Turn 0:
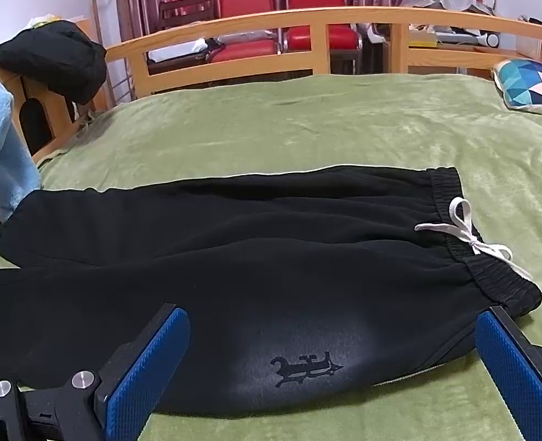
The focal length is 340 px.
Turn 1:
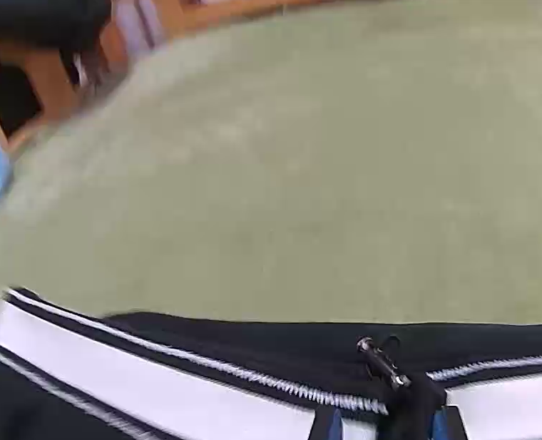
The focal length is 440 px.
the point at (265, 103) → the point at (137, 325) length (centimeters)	40
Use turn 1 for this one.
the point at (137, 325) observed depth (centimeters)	22
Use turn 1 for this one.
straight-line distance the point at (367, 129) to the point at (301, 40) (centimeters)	42
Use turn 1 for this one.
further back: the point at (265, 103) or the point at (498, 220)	point at (265, 103)
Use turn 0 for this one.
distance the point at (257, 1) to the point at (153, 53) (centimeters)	75
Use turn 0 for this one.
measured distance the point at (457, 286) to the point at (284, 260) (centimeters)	21
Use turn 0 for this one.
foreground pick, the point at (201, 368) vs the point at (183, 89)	point at (201, 368)
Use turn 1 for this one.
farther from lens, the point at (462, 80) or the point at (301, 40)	point at (301, 40)
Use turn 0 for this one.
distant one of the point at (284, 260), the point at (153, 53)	point at (153, 53)
